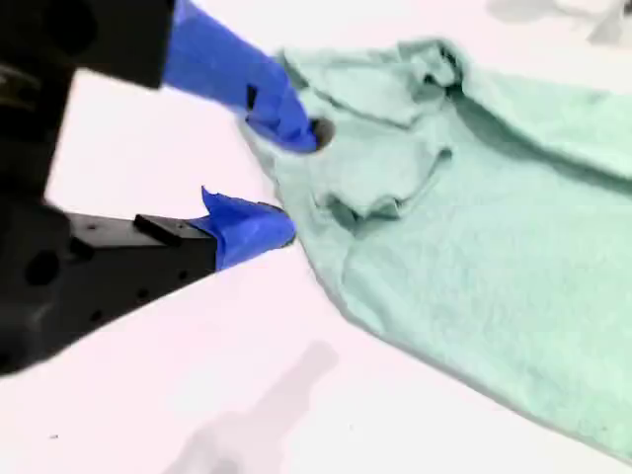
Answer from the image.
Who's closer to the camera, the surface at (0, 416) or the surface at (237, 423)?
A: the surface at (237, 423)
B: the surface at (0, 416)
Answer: A
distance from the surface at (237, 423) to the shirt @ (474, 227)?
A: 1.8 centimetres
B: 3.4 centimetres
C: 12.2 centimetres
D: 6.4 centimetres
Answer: C
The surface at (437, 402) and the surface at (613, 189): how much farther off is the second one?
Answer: 2.2 centimetres
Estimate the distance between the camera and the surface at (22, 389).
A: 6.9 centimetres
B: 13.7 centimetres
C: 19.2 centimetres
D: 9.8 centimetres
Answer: C
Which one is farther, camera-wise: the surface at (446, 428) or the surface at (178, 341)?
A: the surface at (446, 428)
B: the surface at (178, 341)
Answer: B
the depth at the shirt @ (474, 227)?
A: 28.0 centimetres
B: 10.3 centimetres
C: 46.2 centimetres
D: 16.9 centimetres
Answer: D
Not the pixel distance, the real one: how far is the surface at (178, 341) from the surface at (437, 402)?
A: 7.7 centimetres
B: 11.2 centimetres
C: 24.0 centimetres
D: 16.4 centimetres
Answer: B
